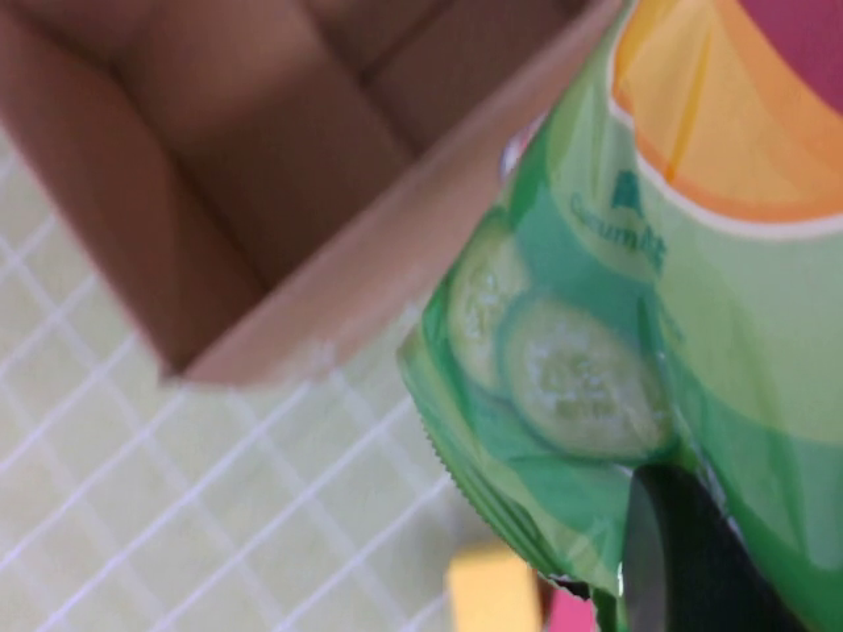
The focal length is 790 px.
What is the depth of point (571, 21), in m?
0.381
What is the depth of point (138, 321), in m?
0.275
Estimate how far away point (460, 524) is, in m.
0.385
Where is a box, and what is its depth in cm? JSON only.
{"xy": [270, 170], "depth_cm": 40.2}
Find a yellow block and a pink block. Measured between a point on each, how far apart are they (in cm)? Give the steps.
Yellow block: at (493, 586), depth ≈ 34.5 cm
Pink block: at (577, 611), depth ≈ 33.8 cm
Difference across the image ≈ 3.6 cm
Depth difference = 34.5 - 33.8 = 0.7 cm
Straight-line distance = sqrt(difference across the image^2 + depth difference^2) = sqrt(3.6^2 + 0.7^2) = 3.7 cm
